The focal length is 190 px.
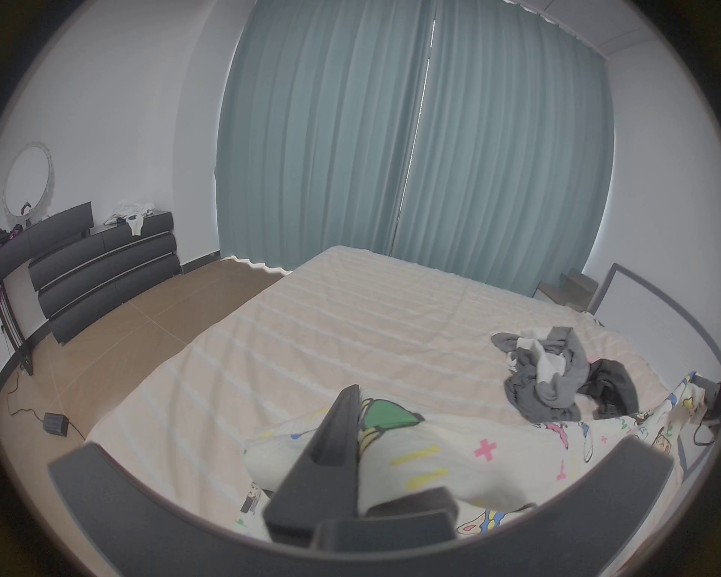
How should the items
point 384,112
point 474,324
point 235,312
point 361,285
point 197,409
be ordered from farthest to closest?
point 384,112
point 361,285
point 474,324
point 235,312
point 197,409

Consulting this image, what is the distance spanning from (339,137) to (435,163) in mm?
662

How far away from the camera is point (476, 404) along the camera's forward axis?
33.7 centimetres

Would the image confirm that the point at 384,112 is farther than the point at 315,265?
Yes

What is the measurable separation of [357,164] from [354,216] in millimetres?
361

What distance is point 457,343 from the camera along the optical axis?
516mm

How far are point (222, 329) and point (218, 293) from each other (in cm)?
113.8

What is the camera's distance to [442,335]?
21.42 inches

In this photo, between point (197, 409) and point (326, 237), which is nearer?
point (197, 409)

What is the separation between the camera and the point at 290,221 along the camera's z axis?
1471 mm

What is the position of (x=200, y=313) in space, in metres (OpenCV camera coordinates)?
(-1.050, 0.164, 1.052)

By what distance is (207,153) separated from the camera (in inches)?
46.77

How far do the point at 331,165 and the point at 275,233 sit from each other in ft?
2.406

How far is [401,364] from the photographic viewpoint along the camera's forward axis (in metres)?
0.426

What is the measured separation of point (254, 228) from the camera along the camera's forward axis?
1561 mm

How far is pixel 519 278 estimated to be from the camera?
1233 millimetres

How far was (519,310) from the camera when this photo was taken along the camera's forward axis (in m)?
0.785

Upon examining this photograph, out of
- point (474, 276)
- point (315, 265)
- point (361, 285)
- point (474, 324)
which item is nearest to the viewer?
point (474, 324)

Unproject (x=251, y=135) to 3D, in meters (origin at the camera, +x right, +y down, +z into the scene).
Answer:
(-0.875, -1.231, 1.182)

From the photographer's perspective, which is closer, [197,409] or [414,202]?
[197,409]

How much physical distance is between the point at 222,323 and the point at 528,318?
3.871ft

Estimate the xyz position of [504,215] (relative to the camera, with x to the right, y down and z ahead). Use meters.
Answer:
(0.984, -0.495, 1.087)

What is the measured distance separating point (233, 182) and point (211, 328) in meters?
1.583
